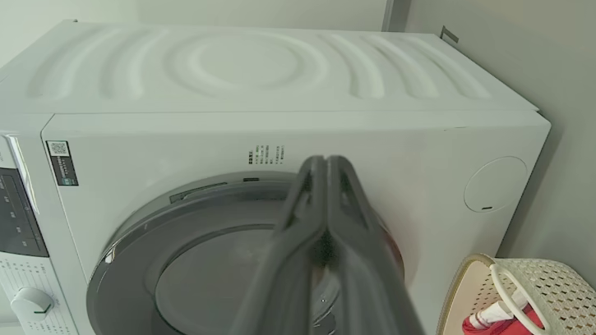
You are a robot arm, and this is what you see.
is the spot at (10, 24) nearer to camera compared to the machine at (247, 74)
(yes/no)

No

